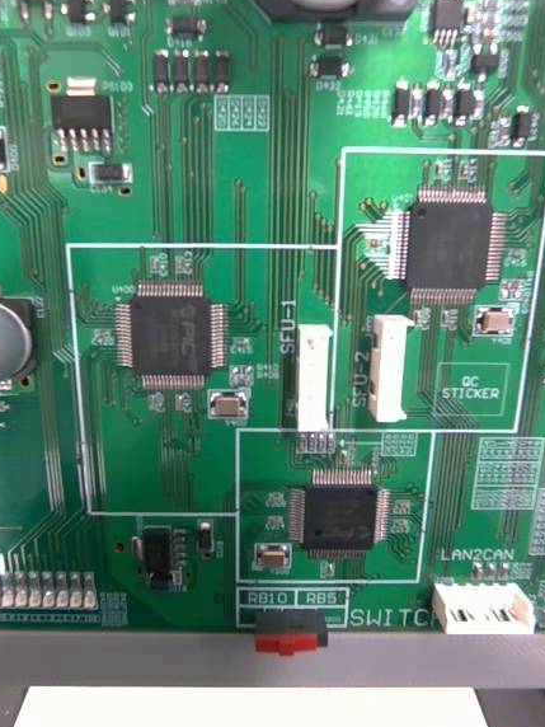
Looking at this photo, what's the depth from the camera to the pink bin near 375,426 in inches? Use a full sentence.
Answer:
I can't tell, because I don't see any pink bin.
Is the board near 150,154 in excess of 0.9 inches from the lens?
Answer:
yep
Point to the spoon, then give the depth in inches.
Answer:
This photo doesn't show any spoon.
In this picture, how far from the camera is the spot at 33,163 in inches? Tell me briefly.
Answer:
The camera is 2.2 inches from the spot at 33,163.
